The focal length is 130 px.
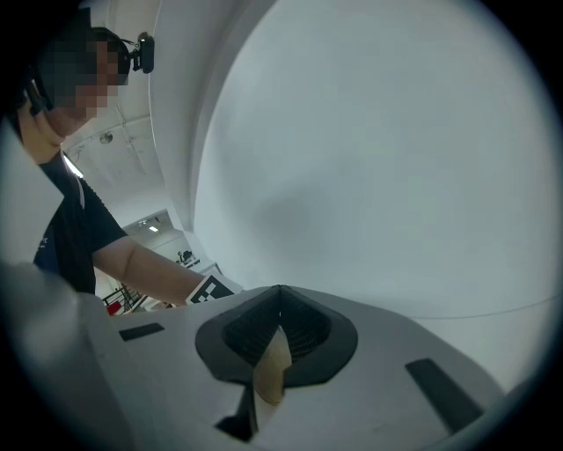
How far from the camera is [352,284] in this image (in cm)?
19.9

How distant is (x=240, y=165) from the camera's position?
0.994 ft

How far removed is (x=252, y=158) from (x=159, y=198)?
3.592 metres

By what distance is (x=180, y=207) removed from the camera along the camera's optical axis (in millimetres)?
1336

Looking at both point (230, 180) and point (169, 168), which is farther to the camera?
point (169, 168)

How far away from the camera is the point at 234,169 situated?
33.2cm

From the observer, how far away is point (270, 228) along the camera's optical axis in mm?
319

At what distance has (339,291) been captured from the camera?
0.228 metres

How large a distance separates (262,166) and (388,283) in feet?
0.950

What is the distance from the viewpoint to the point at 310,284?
292 mm

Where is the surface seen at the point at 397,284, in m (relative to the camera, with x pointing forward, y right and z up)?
(0.138, 0.159, -0.084)

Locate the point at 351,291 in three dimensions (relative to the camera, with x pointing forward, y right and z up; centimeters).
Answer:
(20.6, 12.5, -12.0)

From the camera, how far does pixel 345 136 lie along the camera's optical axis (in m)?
0.126

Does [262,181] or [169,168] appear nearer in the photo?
[262,181]

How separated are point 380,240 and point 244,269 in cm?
66.5

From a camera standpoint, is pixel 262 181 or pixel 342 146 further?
pixel 262 181

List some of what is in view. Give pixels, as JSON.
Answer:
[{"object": "case", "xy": [272, 375]}]

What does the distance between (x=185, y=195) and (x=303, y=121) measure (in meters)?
1.409
